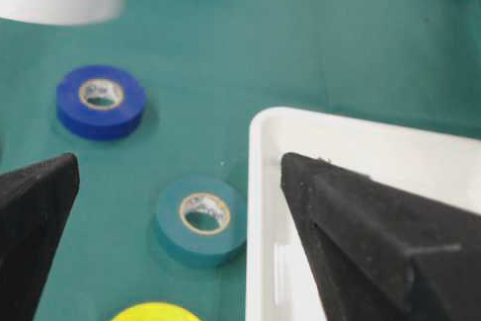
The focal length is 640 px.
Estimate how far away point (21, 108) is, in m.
0.512
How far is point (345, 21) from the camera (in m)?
0.681
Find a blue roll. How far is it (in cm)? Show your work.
Location: (101, 100)
Endpoints: (56, 102), (145, 102)
Size in pixels = 145 − 56 = 89 px
Actual size ≈ 7.0 cm
Distance = focal length × actual size / size in pixels = 640 × 7.0 / 89 = 50.3 cm
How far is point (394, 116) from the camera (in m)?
0.585
